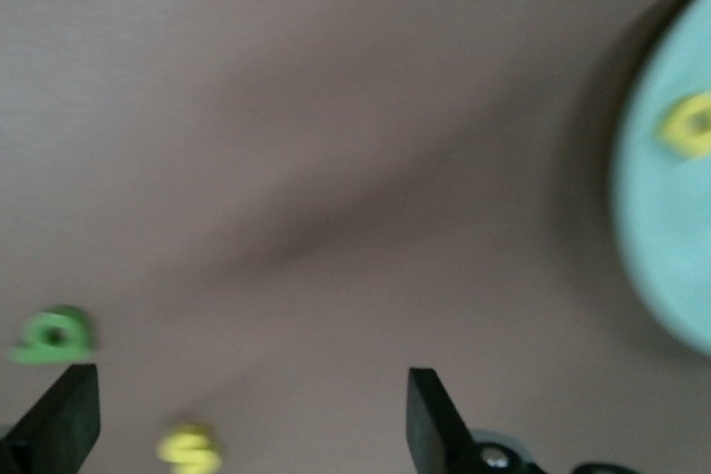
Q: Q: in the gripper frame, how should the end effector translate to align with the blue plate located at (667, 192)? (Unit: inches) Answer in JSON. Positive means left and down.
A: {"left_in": -7.0, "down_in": -1.9}
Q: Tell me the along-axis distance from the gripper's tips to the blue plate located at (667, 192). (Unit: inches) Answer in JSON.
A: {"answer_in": 2.9}
